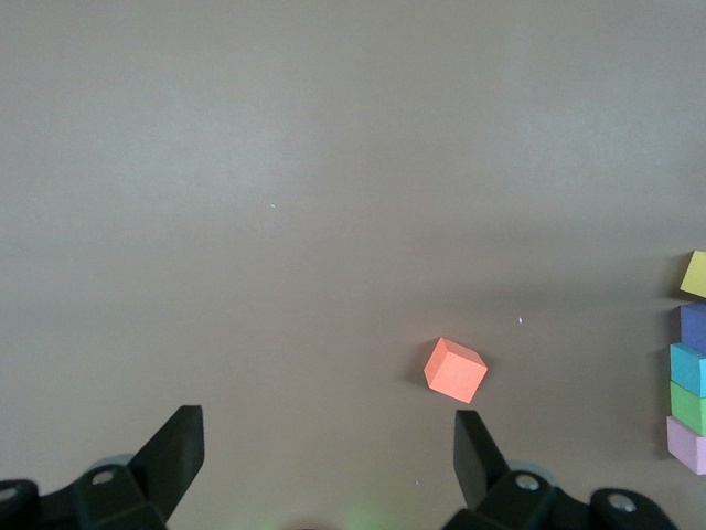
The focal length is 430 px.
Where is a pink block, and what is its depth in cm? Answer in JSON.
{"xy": [455, 370], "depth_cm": 59.5}
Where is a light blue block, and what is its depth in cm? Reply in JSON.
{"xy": [687, 359], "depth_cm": 61.3}
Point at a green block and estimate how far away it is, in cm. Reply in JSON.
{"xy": [687, 405], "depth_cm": 62.8}
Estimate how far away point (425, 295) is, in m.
0.634
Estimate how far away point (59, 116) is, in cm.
59.3
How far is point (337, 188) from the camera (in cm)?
60.6
